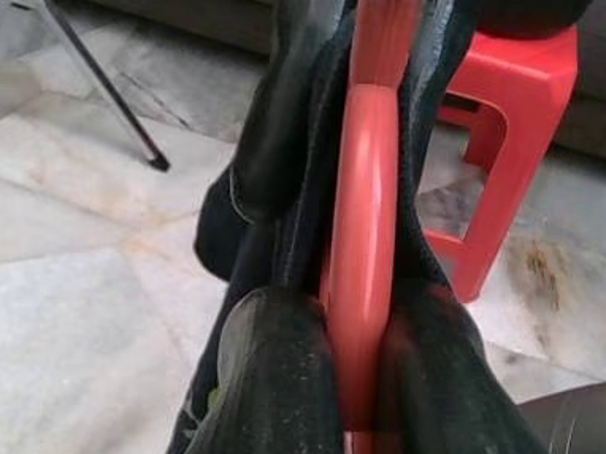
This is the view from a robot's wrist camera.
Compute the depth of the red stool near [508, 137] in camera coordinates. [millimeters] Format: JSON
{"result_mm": 909}
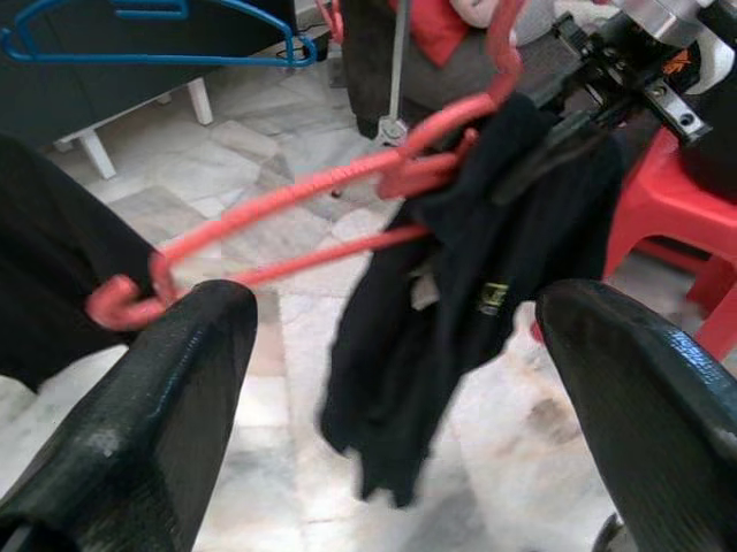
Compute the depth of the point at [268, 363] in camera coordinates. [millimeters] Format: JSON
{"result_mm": 1016}
